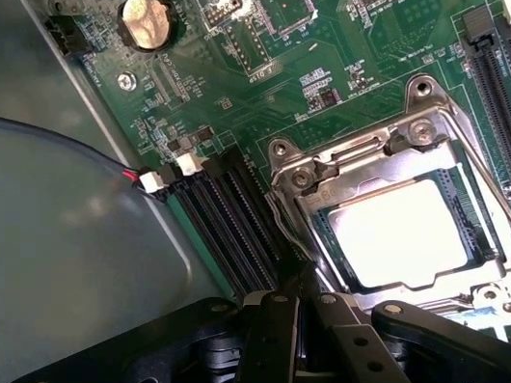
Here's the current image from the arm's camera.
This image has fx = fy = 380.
Operator: How far should the jaws open to grab the cpu?
Robot: 4.3 centimeters
Operator: How much distance separates the camera from the cpu?
Robot: 14.2 centimeters
